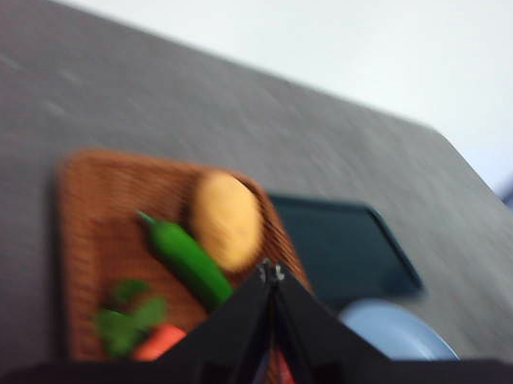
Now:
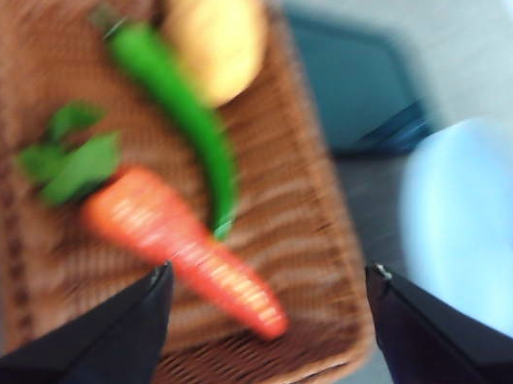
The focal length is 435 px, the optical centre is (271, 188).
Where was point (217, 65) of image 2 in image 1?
[228, 245]
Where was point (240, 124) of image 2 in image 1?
hidden
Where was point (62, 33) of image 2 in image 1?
[114, 234]
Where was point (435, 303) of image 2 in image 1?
on the gripper
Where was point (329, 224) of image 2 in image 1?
hidden
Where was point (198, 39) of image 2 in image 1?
[213, 228]
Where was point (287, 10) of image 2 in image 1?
[275, 202]
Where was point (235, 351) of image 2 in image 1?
out of view
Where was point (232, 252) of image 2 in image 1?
out of view
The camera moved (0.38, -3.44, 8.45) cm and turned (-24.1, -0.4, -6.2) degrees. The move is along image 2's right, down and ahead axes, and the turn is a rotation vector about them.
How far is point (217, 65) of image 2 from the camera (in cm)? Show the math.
Same point in image 1: (228, 245)
Lens distortion: small
With the camera's turn undone = (228, 245) rotated by (24.1, 0.4, 6.2) degrees = (234, 53)
Disparity in x = 234 - 217 = 17 px
Pixels from centre = 234 - 271 = -37 px
Depth = (focal length × move right - pixels from centre × move ahead) / disparity = (435 × 0.38 - (-37) × 8.45) / 17 = (165.3 - (-312.65)) / 17 = 477.95 / 17 = 28.1 cm
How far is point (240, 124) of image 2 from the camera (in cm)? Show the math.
Same point in image 1: hidden, so can't triangulate
Depth by eye ≈ 32.6 cm
